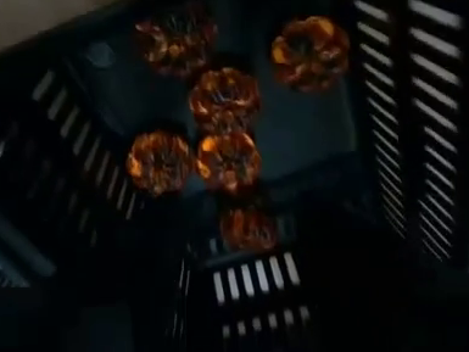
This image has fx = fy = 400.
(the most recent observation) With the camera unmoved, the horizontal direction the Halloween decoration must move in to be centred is left.
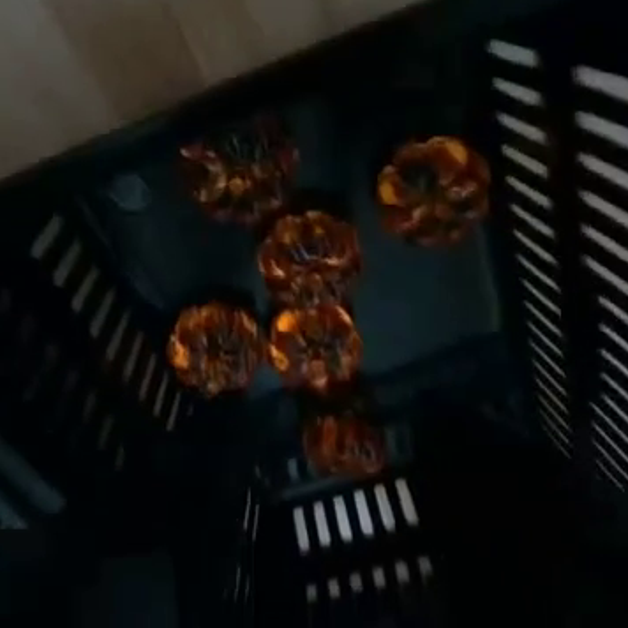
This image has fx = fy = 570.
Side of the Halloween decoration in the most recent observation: right.
